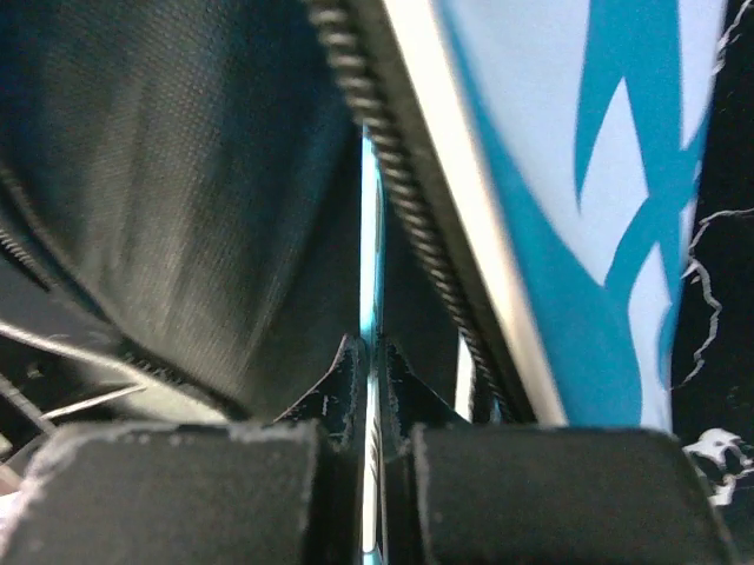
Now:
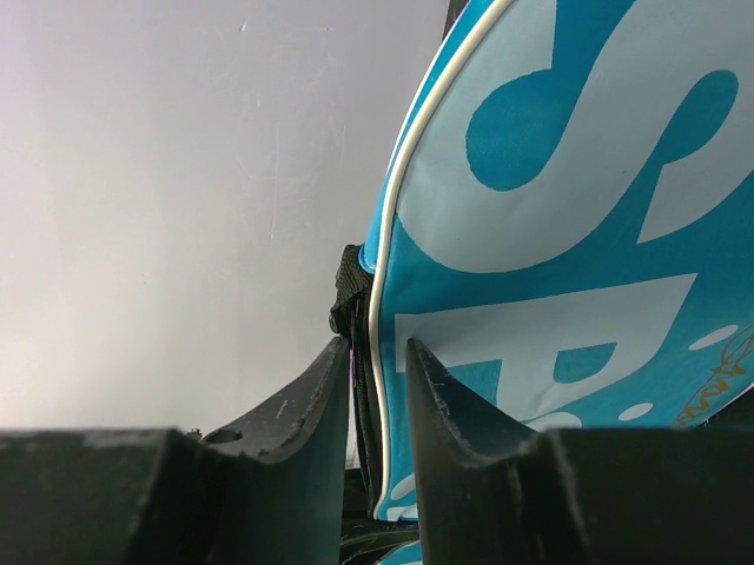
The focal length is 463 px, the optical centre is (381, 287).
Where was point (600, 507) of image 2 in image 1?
on the gripper
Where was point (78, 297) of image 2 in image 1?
out of view
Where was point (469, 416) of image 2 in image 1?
on the gripper
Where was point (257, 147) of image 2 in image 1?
out of view
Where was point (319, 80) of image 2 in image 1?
out of view
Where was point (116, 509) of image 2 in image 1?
on the gripper
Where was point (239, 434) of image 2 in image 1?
on the gripper
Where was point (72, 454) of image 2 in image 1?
on the gripper
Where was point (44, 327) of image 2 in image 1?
out of view
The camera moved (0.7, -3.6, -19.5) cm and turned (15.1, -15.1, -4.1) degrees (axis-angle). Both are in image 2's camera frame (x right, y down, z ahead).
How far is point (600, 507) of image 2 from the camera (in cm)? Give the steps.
In image 1: it moves with the camera, so can't triangulate
Depth ≈ 3.0 cm
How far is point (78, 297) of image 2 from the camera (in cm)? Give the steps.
In image 1: out of view, so can't triangulate
Depth ≈ 71.7 cm
